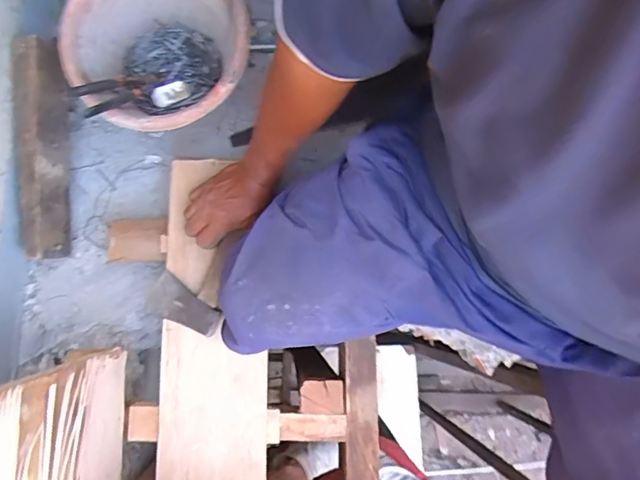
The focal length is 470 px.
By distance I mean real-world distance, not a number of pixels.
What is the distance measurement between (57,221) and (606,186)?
0.665 meters

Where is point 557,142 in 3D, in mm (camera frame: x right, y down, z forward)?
(120, -51, 257)

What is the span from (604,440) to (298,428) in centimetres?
37.1

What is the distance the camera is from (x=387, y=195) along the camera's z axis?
482 mm

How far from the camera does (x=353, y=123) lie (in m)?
0.755

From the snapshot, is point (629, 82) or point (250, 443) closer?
point (629, 82)

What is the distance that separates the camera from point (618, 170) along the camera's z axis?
0.257 meters

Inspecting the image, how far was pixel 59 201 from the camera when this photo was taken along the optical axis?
67.0 cm

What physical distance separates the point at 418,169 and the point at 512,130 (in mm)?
204

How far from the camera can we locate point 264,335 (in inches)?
21.65

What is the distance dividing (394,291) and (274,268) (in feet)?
0.420

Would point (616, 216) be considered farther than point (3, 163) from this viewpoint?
No

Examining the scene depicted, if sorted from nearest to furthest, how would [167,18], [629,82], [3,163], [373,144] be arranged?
[629,82], [373,144], [3,163], [167,18]

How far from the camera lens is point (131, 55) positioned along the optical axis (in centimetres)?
71.5

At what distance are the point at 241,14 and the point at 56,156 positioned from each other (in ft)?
1.113

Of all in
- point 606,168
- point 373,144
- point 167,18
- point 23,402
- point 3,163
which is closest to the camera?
point 606,168

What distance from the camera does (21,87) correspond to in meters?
0.630

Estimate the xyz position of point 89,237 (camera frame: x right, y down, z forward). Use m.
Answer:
(-0.366, -0.004, 0.716)

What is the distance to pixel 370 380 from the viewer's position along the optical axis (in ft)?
2.376

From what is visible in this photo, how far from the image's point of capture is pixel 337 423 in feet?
2.301

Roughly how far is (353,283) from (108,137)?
1.651 ft

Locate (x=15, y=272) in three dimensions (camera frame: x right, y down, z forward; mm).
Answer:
(-469, 50, 684)

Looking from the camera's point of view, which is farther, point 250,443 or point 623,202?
point 250,443
